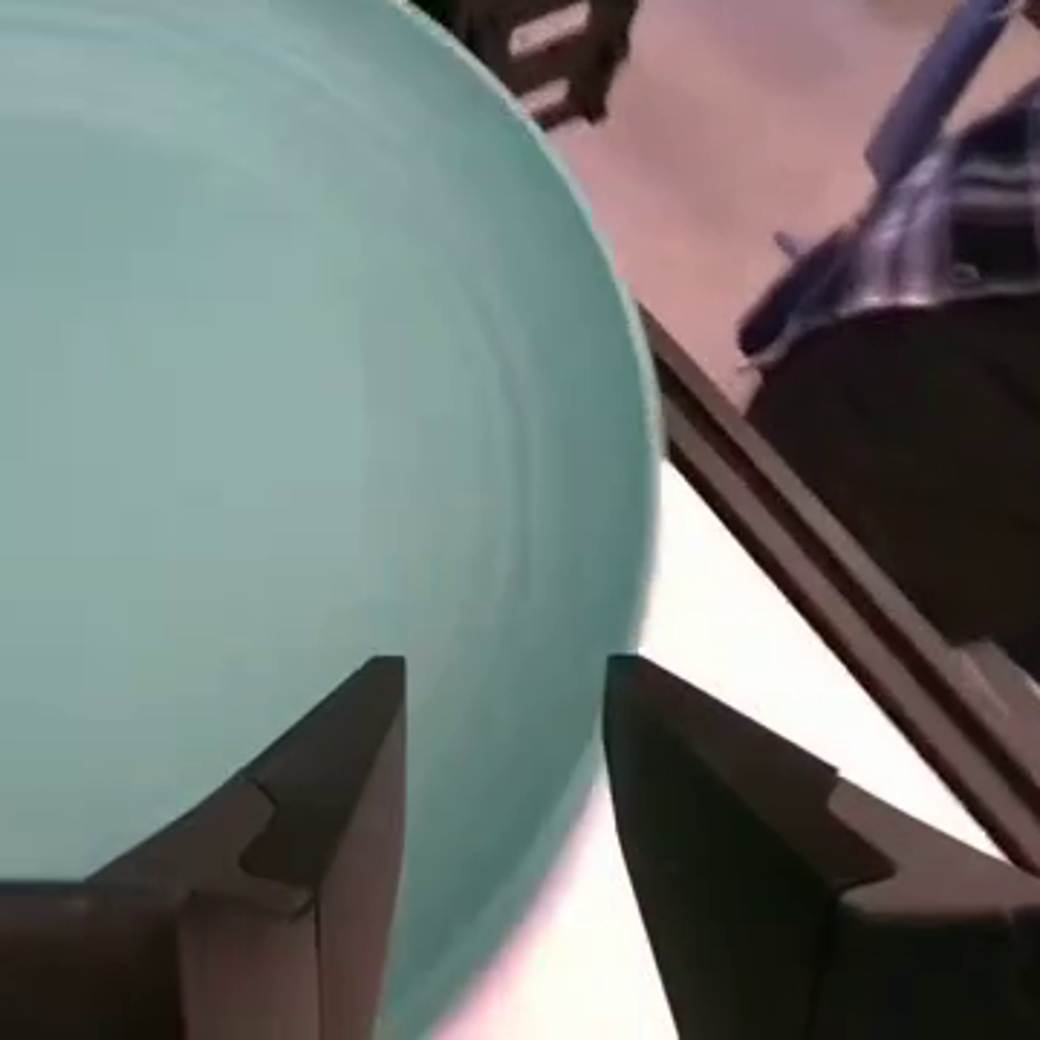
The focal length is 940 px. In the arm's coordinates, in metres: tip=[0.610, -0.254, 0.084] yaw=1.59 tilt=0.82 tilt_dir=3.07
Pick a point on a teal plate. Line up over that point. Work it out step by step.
Teal plate: pixel (70, 374)
Going straight down, the gripper lands at: (450, 788)
Gap right in the picture ≈ -0.079 m
Gap up in the picture ≈ 0.089 m
Picture right, in the arm's axes = (cos(yaw), sin(yaw)) = (cos(1.59), sin(1.59)) = (-0.019, 1.000)
Picture up, in the arm's axes = (-sin(yaw), cos(yaw)) = (-1.000, -0.019)
Move = gap right * picture right + gap up * picture up = -0.079 * (-0.019, 1.000) + 0.089 * (-1.000, -0.019) = (-0.087, -0.081) m
New position = tip + move = (0.610, -0.254) + (-0.087, -0.081) = (0.523, -0.335) m
Distance to move = sqrt((-0.087)^2 + (-0.081)^2) = 0.119 m
Already lined up (within 0.02 m)? 0.119 >= 0.02, so no
